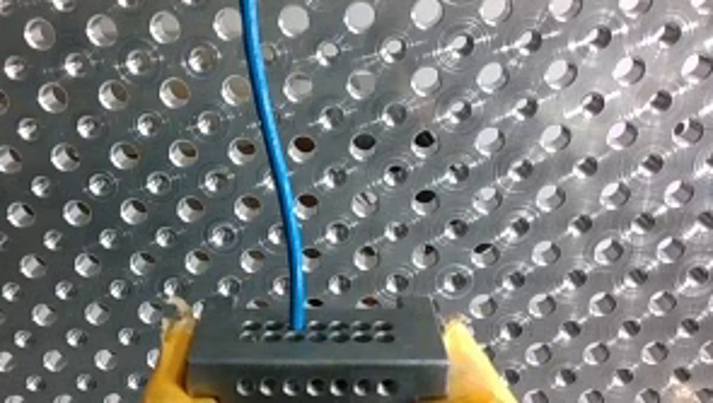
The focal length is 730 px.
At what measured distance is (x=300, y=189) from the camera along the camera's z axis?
0.804 feet

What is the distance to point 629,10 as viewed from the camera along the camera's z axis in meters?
0.225

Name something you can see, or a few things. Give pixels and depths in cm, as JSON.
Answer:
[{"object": "perforated table", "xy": [574, 182], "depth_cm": 24.4}, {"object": "grey connector", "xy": [317, 363], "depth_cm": 11.2}]

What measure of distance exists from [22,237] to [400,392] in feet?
0.615

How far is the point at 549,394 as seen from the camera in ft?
0.895

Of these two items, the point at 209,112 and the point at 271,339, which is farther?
the point at 209,112

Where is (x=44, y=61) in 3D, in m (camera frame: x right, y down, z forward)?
(-0.100, -0.045, 0.230)

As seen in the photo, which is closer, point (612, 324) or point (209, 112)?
point (209, 112)

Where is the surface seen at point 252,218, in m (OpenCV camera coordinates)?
(-0.036, 0.006, 0.249)

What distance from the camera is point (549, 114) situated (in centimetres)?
23.6

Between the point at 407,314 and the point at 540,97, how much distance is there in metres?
0.130

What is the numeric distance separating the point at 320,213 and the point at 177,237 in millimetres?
51

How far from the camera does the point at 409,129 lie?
23.8cm

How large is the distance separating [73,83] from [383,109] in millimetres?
100

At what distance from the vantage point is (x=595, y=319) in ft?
0.859

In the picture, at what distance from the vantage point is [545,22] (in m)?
0.227

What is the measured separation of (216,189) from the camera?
0.805 ft
